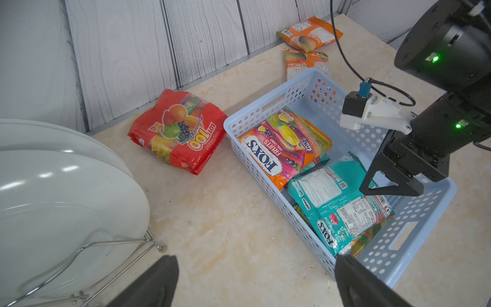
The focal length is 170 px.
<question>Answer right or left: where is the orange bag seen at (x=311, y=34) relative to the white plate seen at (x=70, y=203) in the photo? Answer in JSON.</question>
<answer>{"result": "right"}</answer>
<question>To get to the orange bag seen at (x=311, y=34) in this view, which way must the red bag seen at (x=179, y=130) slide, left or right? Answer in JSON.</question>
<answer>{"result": "right"}</answer>
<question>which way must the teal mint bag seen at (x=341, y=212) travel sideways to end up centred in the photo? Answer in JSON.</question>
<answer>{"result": "left"}</answer>
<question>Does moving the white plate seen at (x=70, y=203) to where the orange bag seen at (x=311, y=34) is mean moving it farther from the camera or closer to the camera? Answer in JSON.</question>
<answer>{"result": "farther"}</answer>
